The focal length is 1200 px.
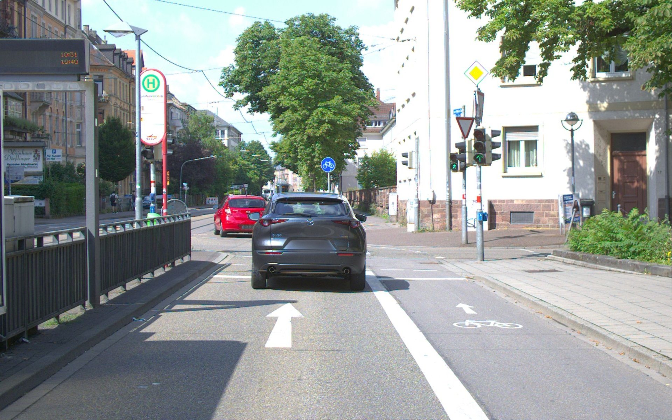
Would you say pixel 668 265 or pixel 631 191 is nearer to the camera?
pixel 668 265

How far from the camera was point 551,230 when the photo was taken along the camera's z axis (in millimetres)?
39333

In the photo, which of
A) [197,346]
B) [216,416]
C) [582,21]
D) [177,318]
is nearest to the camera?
[216,416]

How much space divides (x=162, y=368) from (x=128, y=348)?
1.32 metres

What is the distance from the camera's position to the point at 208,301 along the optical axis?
1665 centimetres

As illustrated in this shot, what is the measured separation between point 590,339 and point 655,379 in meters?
2.85

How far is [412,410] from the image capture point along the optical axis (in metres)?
8.26

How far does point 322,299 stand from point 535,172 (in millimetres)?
23587

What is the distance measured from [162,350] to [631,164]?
30054 millimetres

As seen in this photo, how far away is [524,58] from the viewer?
33431mm

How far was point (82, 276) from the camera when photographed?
43.7 feet

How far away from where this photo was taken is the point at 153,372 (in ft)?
33.1

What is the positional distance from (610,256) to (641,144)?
1606 centimetres

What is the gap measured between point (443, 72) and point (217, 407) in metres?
33.2

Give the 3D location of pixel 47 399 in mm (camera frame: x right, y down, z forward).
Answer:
(-2092, 1403, 8765)

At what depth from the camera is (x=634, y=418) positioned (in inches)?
321

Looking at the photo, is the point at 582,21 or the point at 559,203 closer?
the point at 582,21

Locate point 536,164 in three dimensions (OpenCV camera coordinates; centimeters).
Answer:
(675, -137, 3996)

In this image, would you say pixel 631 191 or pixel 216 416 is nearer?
pixel 216 416

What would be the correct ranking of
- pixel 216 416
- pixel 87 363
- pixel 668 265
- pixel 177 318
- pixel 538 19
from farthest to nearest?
1. pixel 538 19
2. pixel 668 265
3. pixel 177 318
4. pixel 87 363
5. pixel 216 416

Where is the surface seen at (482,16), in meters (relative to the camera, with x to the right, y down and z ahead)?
(4.40, -5.56, 35.55)

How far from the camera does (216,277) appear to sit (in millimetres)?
21281

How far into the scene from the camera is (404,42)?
136 ft
